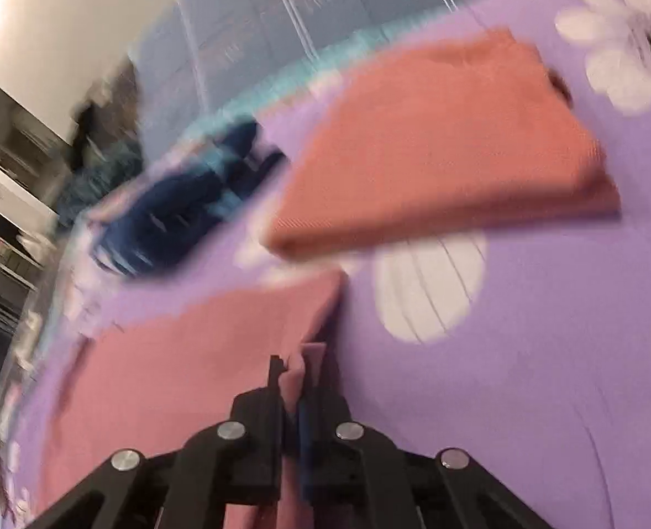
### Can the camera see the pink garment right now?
yes

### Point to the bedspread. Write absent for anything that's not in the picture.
column 563, row 369

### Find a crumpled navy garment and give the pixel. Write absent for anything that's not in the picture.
column 177, row 203

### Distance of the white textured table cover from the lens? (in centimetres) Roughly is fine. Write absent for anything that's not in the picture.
absent

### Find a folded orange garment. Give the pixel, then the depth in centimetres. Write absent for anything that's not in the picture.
column 442, row 148, 16 centimetres

